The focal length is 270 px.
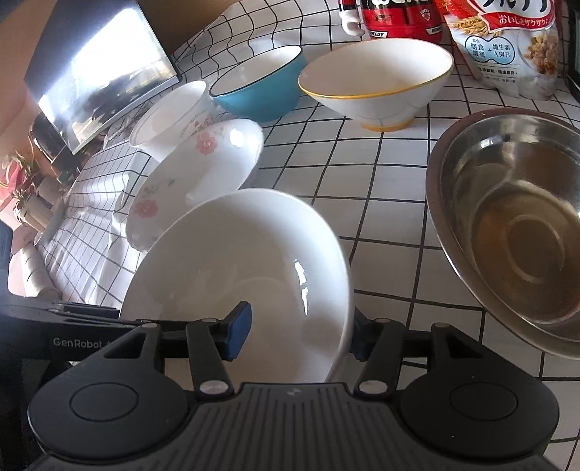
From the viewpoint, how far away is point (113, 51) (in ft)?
1.170

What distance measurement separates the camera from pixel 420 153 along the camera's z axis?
8.44 inches

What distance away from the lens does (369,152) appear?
0.782 ft

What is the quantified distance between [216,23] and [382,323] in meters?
0.564

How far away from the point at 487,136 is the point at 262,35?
398 millimetres

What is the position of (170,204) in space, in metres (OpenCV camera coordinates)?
(-0.152, -0.048, 0.313)

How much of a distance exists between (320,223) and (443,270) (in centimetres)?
9.3

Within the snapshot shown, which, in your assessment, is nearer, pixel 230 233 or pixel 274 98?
pixel 230 233

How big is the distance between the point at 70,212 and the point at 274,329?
2.487ft

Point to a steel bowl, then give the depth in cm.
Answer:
(508,225), 14.7 cm

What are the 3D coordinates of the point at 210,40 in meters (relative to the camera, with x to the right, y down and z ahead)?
(-0.163, -0.405, 0.409)

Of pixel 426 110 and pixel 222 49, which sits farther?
pixel 222 49

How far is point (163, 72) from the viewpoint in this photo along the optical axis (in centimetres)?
38.6

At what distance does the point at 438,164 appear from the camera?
13.7 centimetres

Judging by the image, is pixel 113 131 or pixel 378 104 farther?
pixel 113 131

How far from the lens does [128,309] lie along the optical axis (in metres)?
0.153

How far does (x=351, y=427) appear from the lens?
1.71 inches

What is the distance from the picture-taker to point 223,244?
17.7 centimetres
